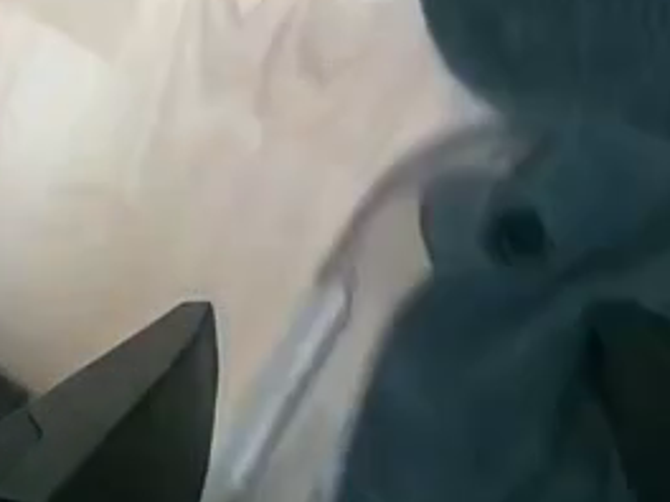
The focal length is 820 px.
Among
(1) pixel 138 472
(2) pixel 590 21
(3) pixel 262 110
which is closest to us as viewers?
(1) pixel 138 472

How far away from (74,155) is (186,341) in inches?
8.04

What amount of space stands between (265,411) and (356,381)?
0.113 ft

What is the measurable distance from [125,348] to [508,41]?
0.15 metres

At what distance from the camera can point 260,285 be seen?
0.27 metres

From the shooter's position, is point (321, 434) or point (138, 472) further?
point (321, 434)

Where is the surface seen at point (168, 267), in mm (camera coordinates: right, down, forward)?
(-56, 5, 278)

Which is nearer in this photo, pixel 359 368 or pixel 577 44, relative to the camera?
pixel 577 44

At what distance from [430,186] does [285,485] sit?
0.11 m

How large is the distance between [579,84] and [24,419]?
17.3cm

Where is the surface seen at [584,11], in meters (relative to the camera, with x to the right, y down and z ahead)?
(0.062, -0.059, 0.200)

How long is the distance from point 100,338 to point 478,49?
0.17m

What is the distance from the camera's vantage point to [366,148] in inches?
9.83

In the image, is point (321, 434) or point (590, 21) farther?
point (321, 434)

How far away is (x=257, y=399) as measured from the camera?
27.8 cm

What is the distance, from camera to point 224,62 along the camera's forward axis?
0.26 m

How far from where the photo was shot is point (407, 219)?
0.823 ft

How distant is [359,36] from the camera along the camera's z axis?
0.798 ft

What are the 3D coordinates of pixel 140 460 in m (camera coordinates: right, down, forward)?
(-0.018, 0.020, 0.079)

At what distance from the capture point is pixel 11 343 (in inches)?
11.94

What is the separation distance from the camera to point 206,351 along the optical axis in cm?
10.4

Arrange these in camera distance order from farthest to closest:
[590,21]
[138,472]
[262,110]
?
[262,110], [590,21], [138,472]

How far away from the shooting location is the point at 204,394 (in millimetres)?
101
